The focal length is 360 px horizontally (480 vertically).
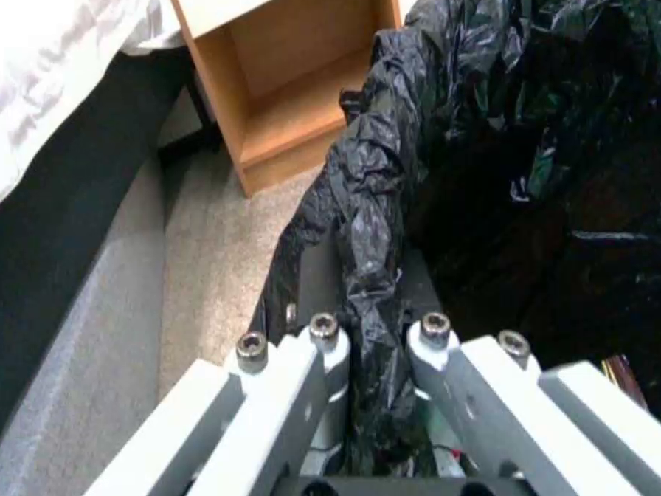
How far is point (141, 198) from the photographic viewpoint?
28.23 inches

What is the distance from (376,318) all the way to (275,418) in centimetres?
3.6

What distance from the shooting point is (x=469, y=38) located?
0.15 meters

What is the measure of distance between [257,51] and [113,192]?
1.908ft

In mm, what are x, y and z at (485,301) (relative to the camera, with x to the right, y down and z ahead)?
(98, 25, 230)

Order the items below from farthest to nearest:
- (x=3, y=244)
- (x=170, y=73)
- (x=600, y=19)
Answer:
1. (x=170, y=73)
2. (x=3, y=244)
3. (x=600, y=19)

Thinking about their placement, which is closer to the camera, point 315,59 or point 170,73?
point 170,73

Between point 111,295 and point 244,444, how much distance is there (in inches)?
19.11

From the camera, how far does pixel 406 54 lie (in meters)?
0.13

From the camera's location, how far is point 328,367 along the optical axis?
8.9 cm

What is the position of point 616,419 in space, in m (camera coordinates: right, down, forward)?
(0.052, 0.023, 0.066)

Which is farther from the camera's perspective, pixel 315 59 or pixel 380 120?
pixel 315 59

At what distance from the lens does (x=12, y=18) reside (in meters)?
0.31

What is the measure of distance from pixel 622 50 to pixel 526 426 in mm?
164

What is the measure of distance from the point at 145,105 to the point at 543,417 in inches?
28.10

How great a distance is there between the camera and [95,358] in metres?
0.40

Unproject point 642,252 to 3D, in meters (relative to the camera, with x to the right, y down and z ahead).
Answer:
(0.171, 0.002, 0.199)

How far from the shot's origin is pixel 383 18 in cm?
78.6

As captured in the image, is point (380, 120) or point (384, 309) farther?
point (380, 120)

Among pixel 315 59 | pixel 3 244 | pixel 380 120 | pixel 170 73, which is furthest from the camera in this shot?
pixel 315 59

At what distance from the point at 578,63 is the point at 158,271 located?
703 millimetres

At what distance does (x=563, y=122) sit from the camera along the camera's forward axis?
0.587 feet

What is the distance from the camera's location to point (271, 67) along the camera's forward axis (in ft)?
3.25
